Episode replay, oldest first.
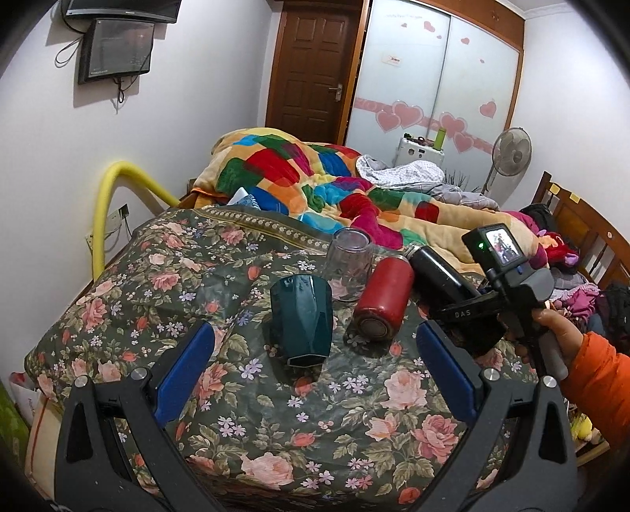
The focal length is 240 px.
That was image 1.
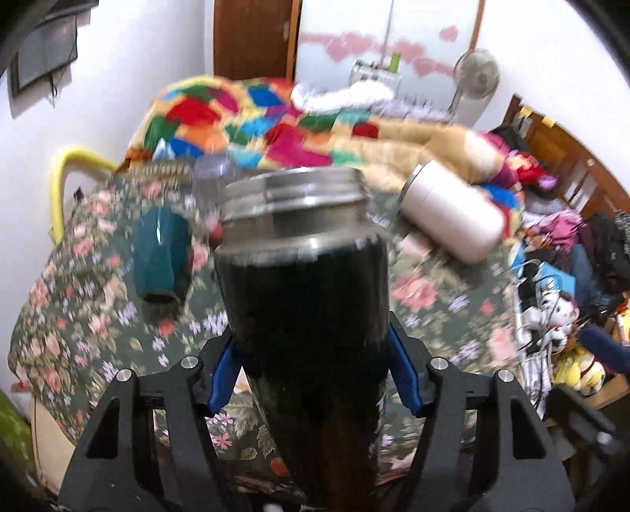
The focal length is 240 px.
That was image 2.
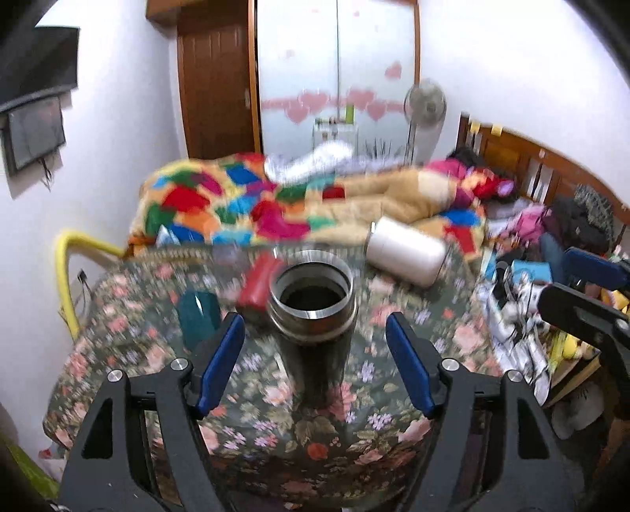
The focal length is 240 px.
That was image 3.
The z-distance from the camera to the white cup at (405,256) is fifteen inches.
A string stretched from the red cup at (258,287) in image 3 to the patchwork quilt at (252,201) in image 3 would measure twenty-three inches.
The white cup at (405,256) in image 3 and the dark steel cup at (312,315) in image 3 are twelve inches apart.
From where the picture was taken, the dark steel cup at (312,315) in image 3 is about five inches away.
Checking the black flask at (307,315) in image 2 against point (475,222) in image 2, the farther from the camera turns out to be point (475,222) in image 2.
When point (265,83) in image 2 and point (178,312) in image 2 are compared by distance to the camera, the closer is point (178,312) in image 2.
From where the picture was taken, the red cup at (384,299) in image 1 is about eleven inches away.
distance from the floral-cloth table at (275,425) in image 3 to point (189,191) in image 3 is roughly thirty-one inches
